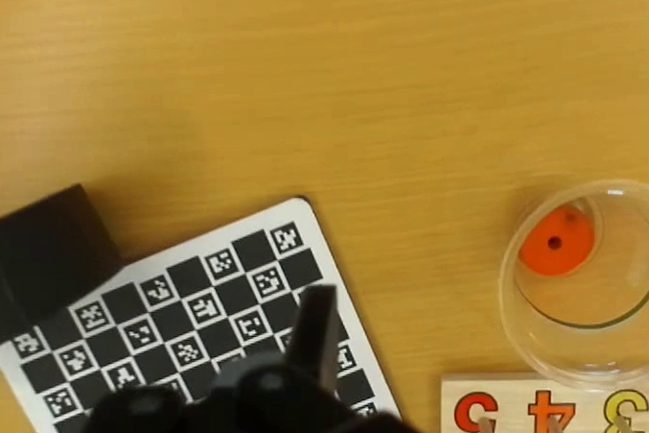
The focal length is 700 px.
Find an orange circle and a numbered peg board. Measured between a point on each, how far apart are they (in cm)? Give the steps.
Orange circle: pixel (557, 246), depth ~ 39.8 cm
Numbered peg board: pixel (519, 399), depth ~ 41.8 cm
Gap in the image plane ~ 9.4 cm
Depth gap = 41.8 - 39.8 = 2.0 cm
Straight-line distance = sqrt(gap in the image plane**2 + depth gap**2) = sqrt(9.4**2 + 2.0**2) = 9.6 cm
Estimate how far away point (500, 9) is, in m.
0.38
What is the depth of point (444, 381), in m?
0.42
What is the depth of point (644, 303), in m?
0.42
